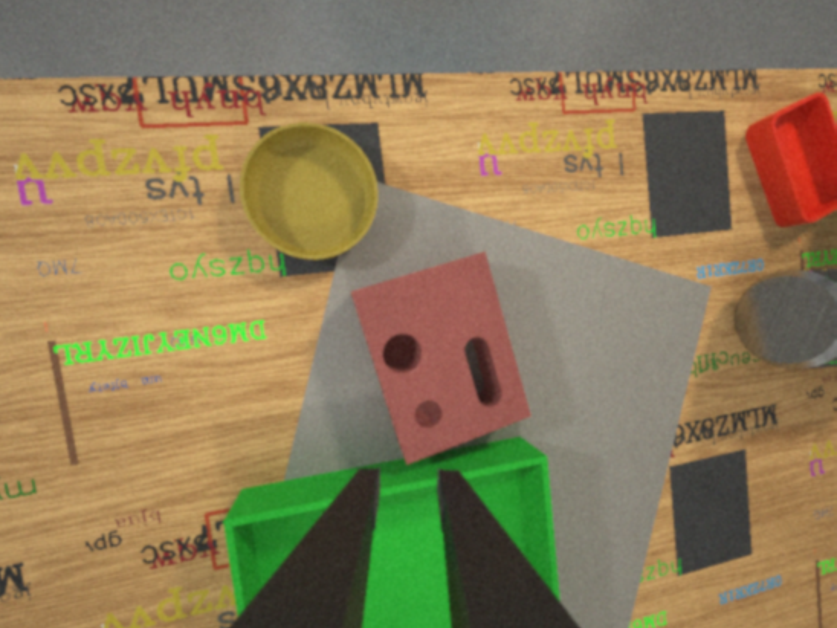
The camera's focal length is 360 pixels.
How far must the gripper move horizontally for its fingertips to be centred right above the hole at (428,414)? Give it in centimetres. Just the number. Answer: 2.9
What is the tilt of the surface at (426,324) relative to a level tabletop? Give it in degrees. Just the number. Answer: 0
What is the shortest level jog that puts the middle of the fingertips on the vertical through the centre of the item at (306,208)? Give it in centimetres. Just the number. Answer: 12.1
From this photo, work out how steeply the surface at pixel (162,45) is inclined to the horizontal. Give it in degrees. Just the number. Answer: 0
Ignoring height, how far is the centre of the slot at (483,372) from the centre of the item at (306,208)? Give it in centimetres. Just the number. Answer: 14.1
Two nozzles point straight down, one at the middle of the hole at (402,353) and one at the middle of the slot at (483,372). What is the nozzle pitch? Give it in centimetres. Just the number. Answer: 4.9
